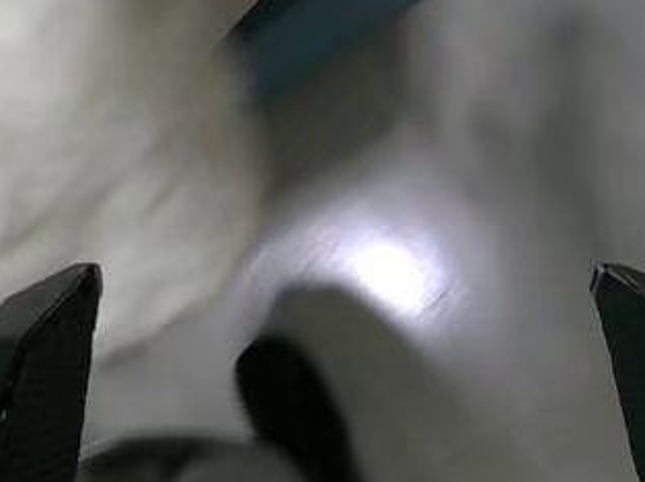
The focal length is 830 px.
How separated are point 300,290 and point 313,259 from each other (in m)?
0.026

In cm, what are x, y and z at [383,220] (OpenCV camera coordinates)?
(4.6, -1.7, 64.6)

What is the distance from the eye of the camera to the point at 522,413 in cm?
63.1

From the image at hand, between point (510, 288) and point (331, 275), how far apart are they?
13.6cm

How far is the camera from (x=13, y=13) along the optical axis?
0.162 m

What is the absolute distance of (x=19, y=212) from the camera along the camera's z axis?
18.6 cm

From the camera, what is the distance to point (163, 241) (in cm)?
21.4

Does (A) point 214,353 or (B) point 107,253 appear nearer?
(B) point 107,253

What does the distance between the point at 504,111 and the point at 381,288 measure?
0.165 metres

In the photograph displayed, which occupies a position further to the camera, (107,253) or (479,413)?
(479,413)

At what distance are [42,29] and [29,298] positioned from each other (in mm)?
85

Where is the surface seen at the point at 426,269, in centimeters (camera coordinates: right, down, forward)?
(7.8, 2.1, 64.2)

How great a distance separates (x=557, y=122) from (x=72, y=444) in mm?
581

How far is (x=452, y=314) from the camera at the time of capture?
639 mm

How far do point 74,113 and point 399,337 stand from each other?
49.0 centimetres

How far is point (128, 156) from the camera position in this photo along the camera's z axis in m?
0.192

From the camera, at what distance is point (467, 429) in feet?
2.084

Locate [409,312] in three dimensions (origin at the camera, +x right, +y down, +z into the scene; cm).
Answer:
(6.6, 5.4, 64.2)

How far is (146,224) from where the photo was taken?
0.208 m

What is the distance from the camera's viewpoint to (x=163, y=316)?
229 millimetres

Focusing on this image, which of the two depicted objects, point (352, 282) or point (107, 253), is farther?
point (352, 282)
